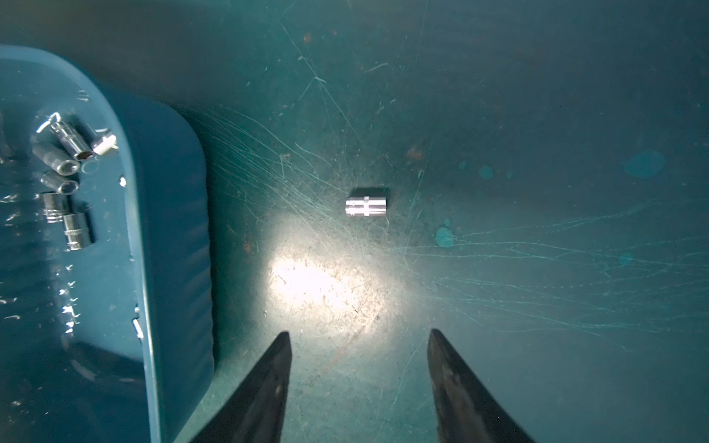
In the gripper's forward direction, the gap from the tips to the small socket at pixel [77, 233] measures 0.100 metres.
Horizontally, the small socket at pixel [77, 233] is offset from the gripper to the left.
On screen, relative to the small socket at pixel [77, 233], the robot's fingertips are lower.
